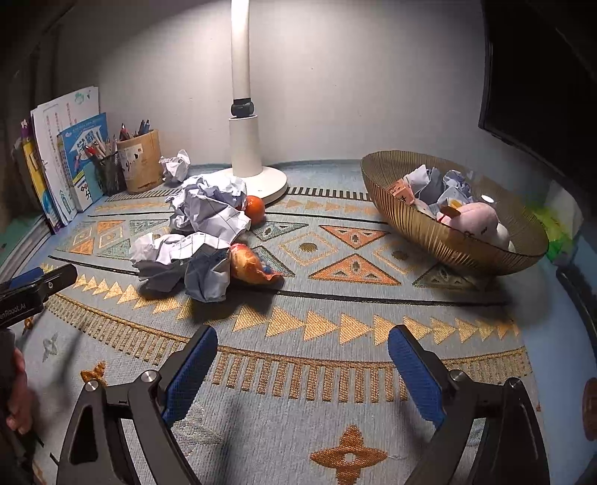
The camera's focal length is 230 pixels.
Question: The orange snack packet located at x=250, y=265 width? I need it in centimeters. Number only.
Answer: 2.2

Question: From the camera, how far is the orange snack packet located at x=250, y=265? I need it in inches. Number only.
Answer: 6.3

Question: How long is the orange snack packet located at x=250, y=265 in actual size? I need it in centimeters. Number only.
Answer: 4.1

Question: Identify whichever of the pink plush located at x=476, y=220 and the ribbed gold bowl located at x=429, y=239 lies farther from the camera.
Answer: ribbed gold bowl

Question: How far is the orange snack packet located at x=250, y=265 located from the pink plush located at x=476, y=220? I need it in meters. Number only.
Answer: 0.173

